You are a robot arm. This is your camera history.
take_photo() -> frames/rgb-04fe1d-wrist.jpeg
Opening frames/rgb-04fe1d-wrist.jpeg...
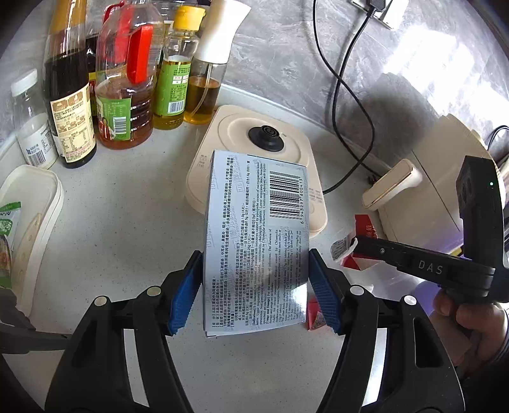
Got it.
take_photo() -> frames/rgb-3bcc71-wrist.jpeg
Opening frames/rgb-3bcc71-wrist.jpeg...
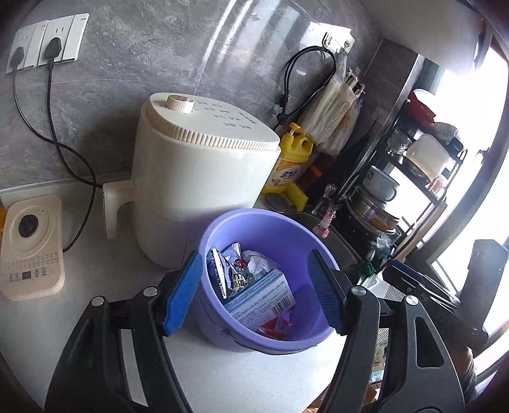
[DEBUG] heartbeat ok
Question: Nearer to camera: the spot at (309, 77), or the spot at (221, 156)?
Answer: The spot at (221, 156).

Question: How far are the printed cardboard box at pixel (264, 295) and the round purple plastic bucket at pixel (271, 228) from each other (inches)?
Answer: 4.2 inches.

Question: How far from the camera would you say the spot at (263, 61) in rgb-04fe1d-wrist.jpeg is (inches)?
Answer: 10.6 inches.

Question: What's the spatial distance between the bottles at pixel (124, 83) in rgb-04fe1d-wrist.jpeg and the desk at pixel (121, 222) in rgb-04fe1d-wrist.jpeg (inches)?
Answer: 6.0 inches.

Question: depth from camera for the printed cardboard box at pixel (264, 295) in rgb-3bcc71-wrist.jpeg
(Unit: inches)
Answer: 8.7 inches.

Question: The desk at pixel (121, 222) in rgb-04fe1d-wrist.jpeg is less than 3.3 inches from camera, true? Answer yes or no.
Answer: No.

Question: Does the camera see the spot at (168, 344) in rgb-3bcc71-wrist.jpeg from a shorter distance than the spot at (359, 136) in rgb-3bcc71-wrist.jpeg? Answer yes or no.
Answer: Yes.

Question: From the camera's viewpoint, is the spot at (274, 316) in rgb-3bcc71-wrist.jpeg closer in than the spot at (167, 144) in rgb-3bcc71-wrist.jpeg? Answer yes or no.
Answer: No.

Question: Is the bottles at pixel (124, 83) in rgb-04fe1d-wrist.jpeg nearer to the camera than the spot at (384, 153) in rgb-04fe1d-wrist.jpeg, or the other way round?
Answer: The bottles at pixel (124, 83) in rgb-04fe1d-wrist.jpeg.

